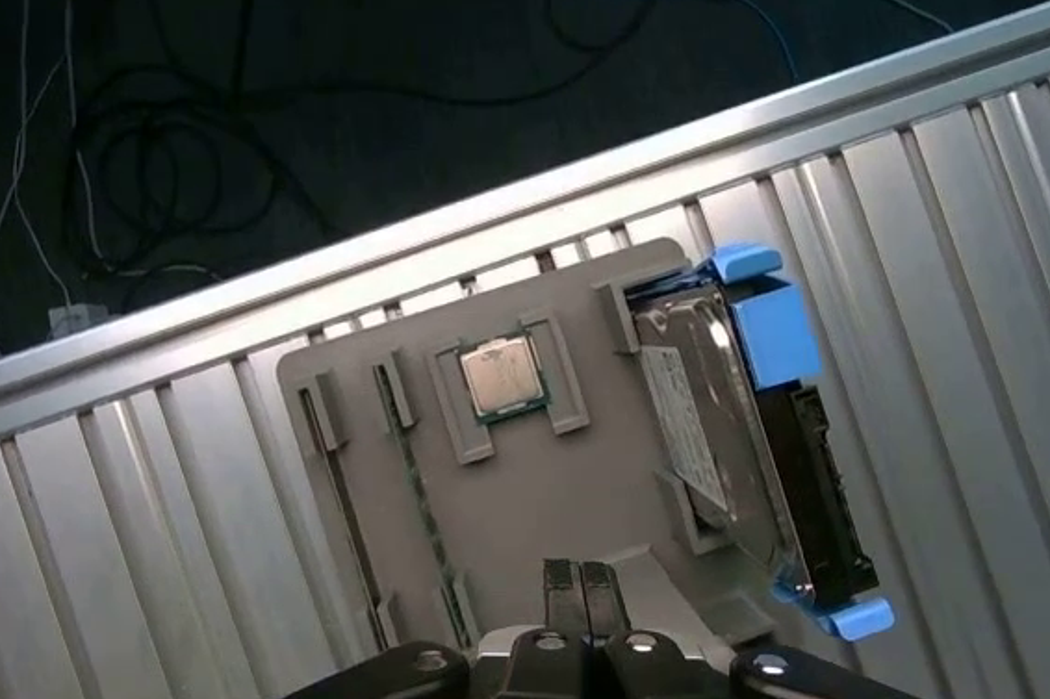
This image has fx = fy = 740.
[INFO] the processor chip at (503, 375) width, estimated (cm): 3.4
